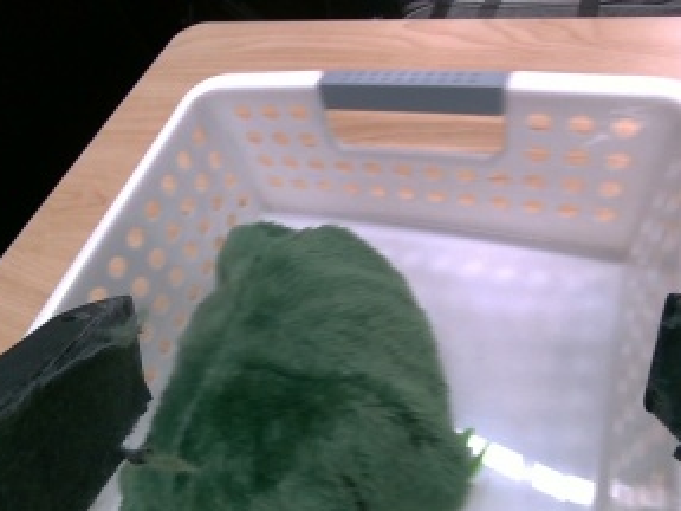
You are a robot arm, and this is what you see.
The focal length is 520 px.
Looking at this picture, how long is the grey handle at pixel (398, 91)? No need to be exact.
7 cm

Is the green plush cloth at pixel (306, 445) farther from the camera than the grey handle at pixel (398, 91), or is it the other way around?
the grey handle

